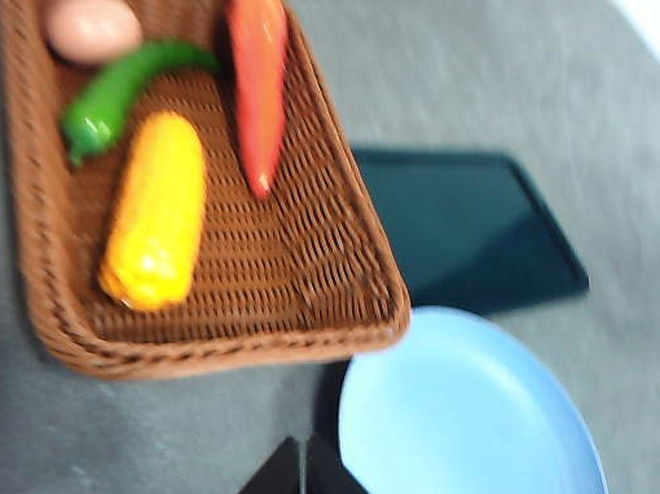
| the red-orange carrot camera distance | 0.394 metres |
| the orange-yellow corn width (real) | 0.043 metres |
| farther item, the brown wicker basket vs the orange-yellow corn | the brown wicker basket |
